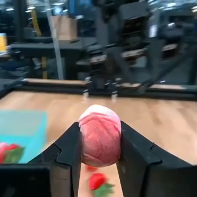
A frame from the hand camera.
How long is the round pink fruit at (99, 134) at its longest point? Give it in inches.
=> The real-world length of the round pink fruit at (99, 134) comes to approximately 1.3 in.
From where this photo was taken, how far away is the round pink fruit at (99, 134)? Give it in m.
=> The z-distance from the camera to the round pink fruit at (99, 134) is 0.088 m.
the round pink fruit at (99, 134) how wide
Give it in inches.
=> The span of the round pink fruit at (99, 134) from edge to edge is 0.8 in.
